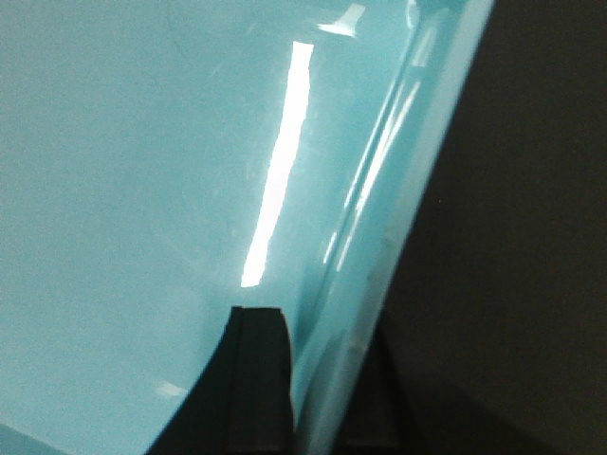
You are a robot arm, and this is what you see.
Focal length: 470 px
Between the spot at pixel x=50, y=154 and the blue bin at x=143, y=191, the distance is 37 millimeters.
The distance between the lens and the spot at pixel x=122, y=130 is 169 millimeters.
The spot at pixel x=50, y=154 sits 172 millimeters from the camera.
The estimated depth of the spot at pixel x=66, y=154 from the camera is 171 millimeters.
The blue bin at x=143, y=191 sits 168 millimeters from the camera.
The range from the camera to the spot at pixel x=63, y=238 is 174 millimeters.
Looking through the camera, the spot at pixel x=155, y=126 is about 167 millimeters away.
